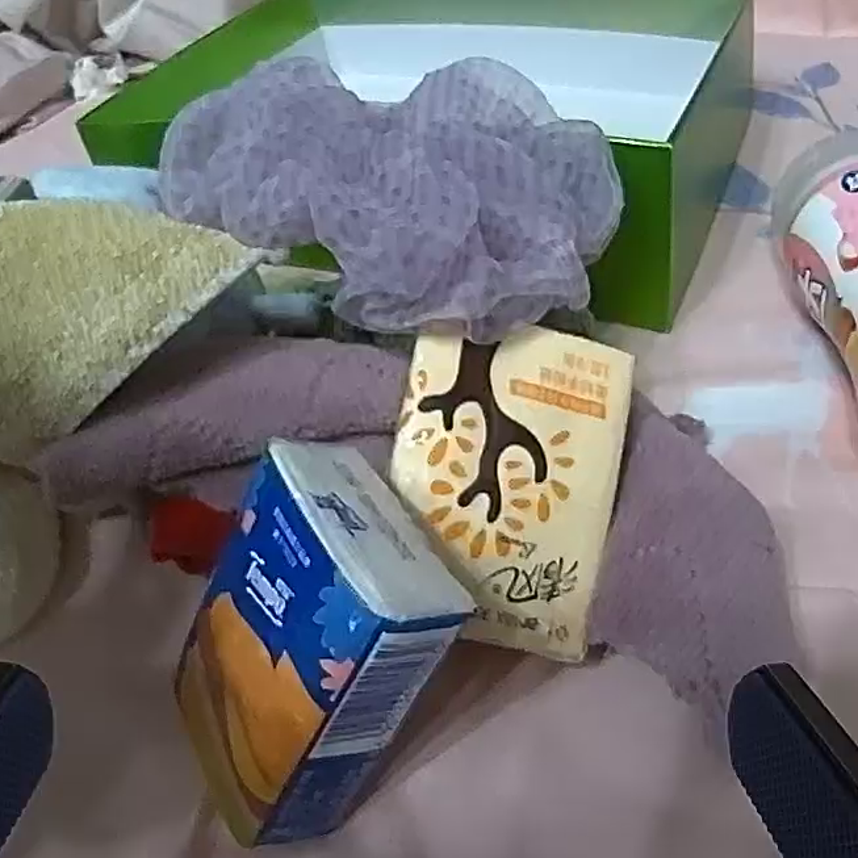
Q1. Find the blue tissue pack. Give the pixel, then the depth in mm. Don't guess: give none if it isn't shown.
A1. (322, 653), 133 mm

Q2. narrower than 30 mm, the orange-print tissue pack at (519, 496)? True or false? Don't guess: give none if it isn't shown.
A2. false

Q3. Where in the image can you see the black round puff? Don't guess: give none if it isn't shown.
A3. none

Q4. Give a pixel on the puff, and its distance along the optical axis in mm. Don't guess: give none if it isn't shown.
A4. (401, 193), 166 mm

